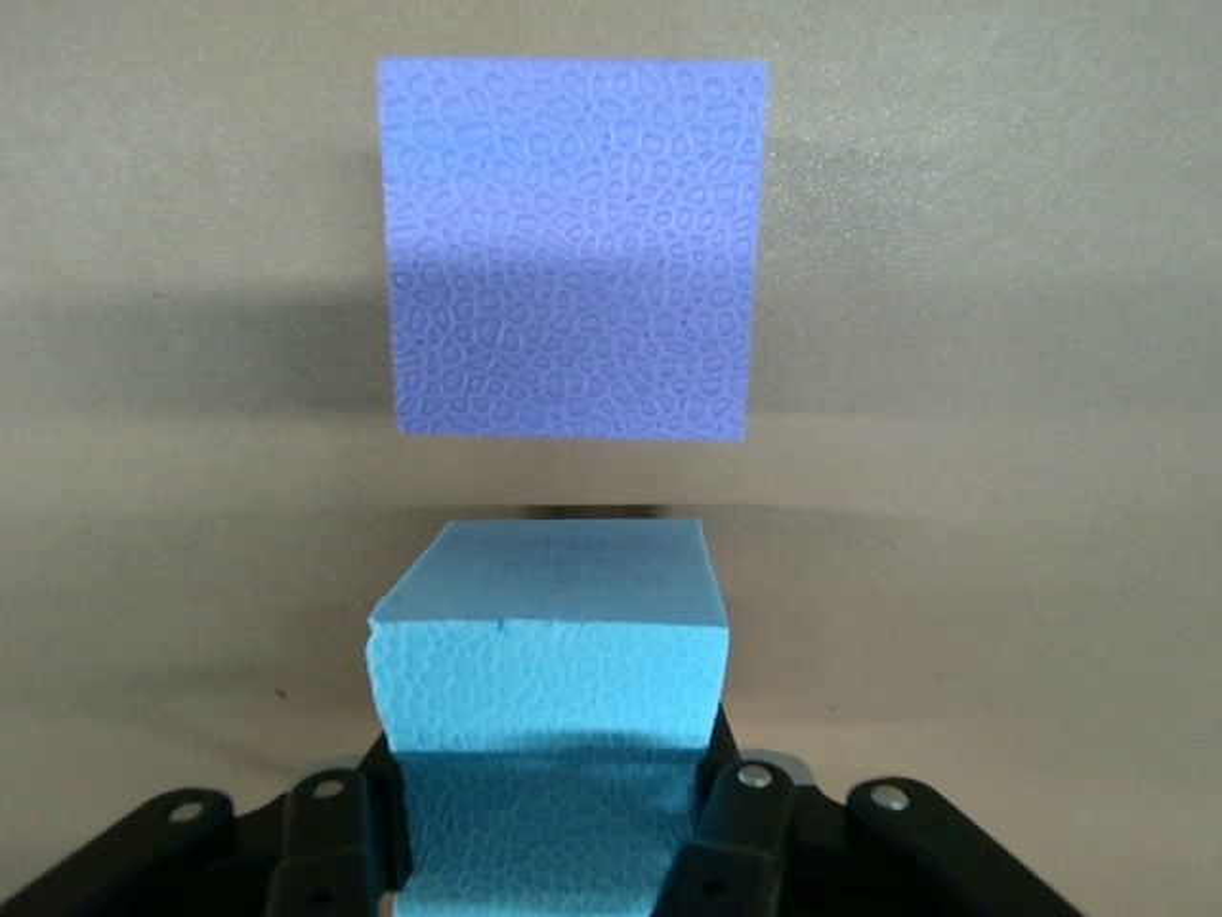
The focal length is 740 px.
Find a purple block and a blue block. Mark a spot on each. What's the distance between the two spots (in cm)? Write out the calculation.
Purple block: at (575, 199), depth ≈ 11.0 cm
Blue block: at (545, 654), depth ≈ 11.8 cm
Gap in the image plane ≈ 7.0 cm
Depth gap = 11.8 - 11.0 = 0.8 cm
Distance = √(gap in the image plane² + depth gap²) = √(7.0² + 0.8²) = 7.0 cm
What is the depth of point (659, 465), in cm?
18.5
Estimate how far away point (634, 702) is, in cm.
12.0
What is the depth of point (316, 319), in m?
0.177
